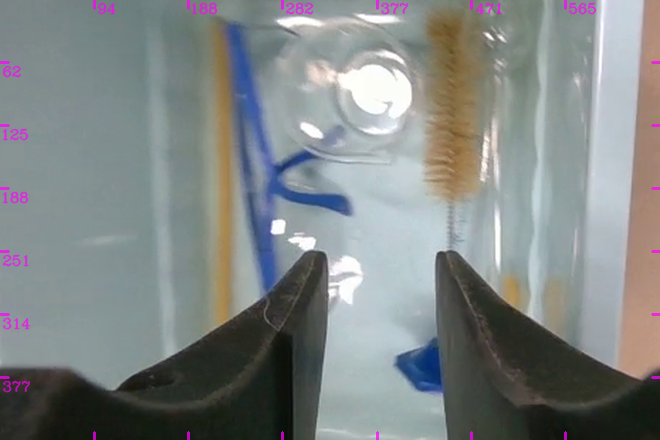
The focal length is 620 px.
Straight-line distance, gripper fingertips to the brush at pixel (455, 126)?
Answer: Around 13.7cm.
